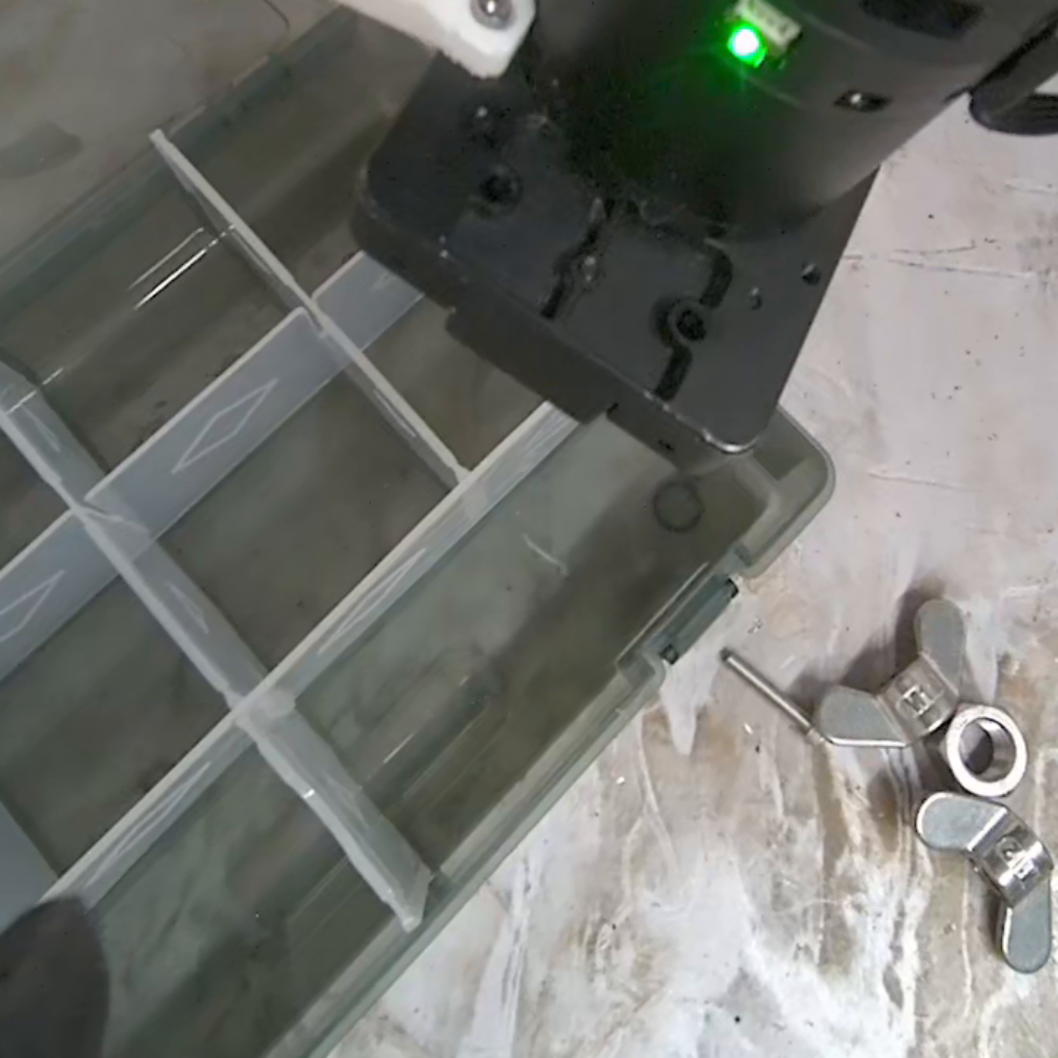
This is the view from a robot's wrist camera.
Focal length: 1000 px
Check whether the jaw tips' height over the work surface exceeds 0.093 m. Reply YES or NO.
YES
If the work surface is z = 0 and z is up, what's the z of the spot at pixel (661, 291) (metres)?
0.175
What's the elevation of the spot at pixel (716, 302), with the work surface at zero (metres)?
0.175
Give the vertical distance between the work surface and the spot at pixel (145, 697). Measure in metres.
0.000
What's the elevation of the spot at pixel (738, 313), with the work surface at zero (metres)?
0.175
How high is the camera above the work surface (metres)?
0.306
